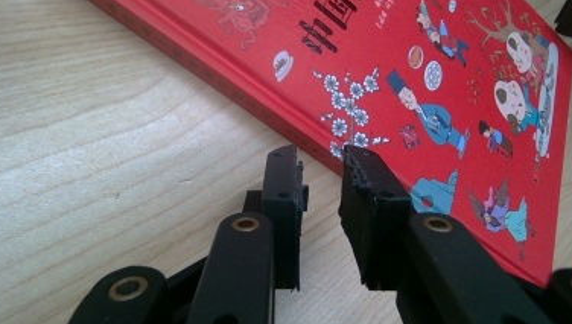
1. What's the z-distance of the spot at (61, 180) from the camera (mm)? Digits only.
94
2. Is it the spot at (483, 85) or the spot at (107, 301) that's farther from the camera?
spot at (483, 85)
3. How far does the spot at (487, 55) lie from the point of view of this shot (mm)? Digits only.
177
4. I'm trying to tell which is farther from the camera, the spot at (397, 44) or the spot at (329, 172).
spot at (397, 44)
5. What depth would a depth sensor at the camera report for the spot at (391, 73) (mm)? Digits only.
139
